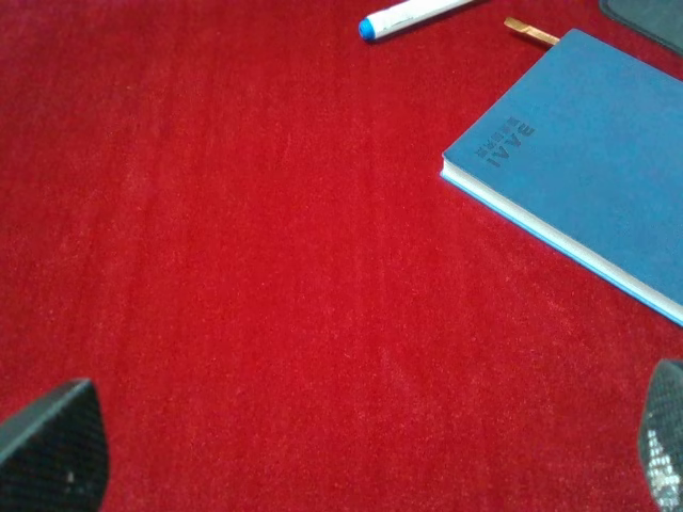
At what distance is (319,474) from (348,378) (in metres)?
0.052

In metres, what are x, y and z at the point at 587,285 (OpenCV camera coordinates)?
(0.137, 0.014, 0.374)

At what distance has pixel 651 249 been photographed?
1.192 ft

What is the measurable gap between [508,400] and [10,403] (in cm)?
26.7

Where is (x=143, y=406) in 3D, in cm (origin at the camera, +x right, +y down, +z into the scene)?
(-3.3, 2.4, 10.6)

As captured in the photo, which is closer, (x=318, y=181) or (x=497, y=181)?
(x=497, y=181)

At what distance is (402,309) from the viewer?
0.371 metres

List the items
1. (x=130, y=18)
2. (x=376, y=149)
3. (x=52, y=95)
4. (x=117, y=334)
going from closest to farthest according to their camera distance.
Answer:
(x=117, y=334) → (x=376, y=149) → (x=52, y=95) → (x=130, y=18)

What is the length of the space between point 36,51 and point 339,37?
0.229m

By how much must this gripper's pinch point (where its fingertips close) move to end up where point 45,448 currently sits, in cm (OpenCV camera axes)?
(-4.6, -0.4, -3.3)

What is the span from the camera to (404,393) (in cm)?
34.7

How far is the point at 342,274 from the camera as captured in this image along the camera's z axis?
38.5cm

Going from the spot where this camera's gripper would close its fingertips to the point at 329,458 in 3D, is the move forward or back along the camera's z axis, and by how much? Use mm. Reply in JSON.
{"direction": "forward", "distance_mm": 208}

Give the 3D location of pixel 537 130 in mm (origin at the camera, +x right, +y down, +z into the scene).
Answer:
(119, -81, 409)

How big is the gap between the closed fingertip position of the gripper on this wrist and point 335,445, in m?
0.221

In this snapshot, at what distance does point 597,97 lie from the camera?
421 mm

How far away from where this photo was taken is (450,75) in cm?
46.2

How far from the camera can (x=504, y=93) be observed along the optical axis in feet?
1.478

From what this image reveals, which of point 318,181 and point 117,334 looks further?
point 318,181

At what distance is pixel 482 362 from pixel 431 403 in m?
0.037

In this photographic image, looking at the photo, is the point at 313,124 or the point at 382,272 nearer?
the point at 382,272

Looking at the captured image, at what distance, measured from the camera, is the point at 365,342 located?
14.25 inches

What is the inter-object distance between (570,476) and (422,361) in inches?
3.62

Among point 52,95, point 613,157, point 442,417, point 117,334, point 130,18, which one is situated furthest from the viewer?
point 130,18

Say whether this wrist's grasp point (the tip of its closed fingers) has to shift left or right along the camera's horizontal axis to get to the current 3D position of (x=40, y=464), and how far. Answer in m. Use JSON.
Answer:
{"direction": "left", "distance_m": 0.046}

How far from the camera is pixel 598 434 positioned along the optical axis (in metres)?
0.110

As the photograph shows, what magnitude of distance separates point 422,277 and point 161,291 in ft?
0.506
